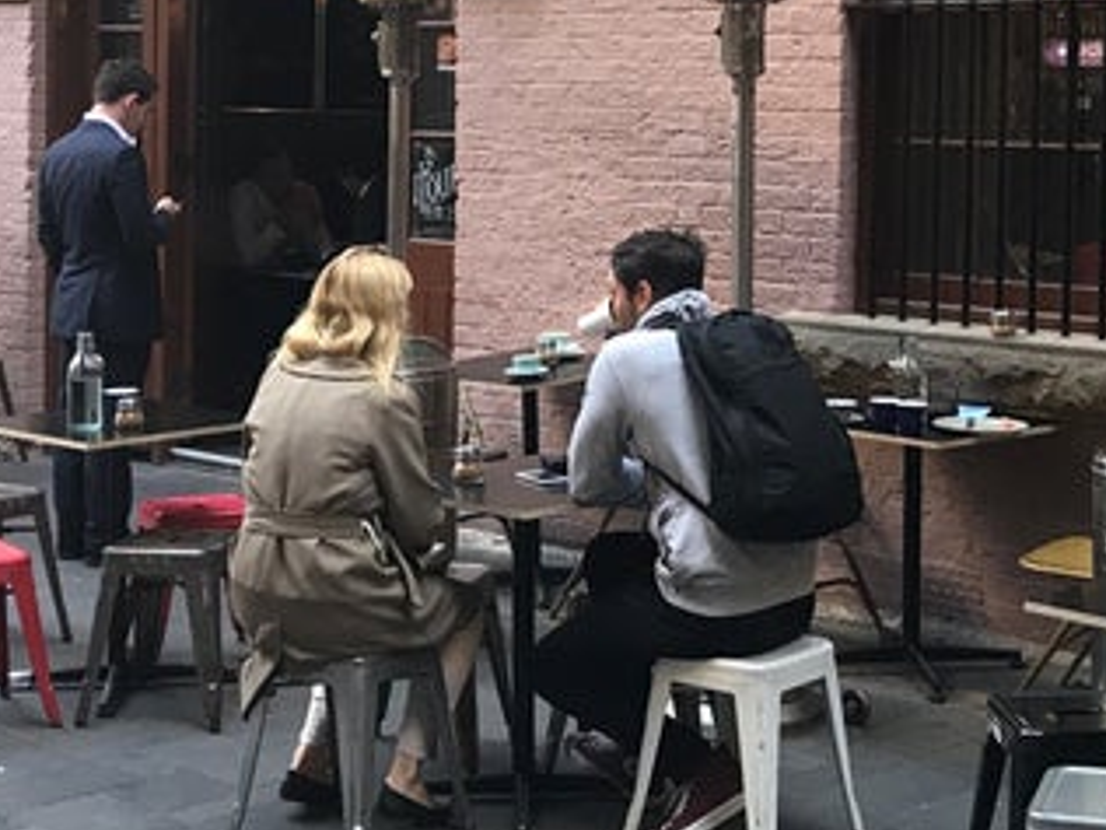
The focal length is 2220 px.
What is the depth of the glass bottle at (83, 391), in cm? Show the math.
Endpoints: (86, 332), (86, 438)
Physical size ≈ 33.8 cm
Size in the image = 438 − 332 = 106 px
Depth = focal length × physical size / size in the image = 2220 × 33.8 / 106 = 707.9 cm
